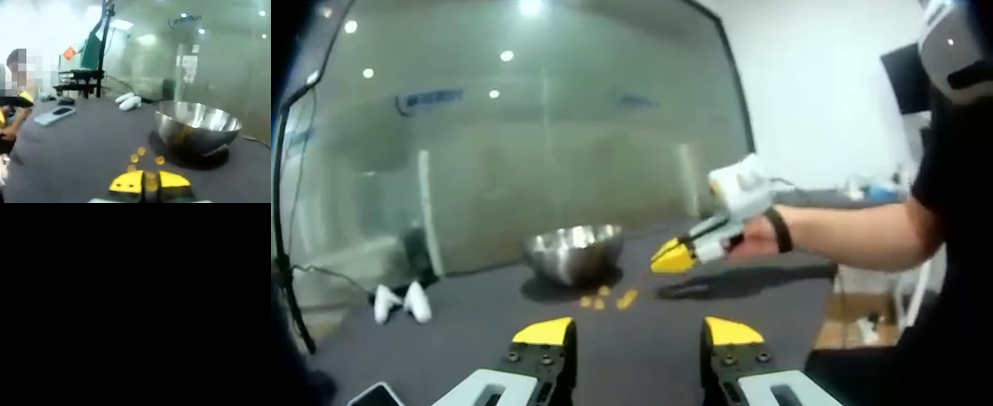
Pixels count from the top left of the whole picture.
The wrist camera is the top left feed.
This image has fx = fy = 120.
Is the camera more than 160 mm away from the phone located at (55, 114)?
Yes.

For this image, determine the depth of the point at (243, 133). (in millimeters)
325 mm.

Estimate the distance from the camera to the point at (162, 183). (in millimeters)
76 mm.

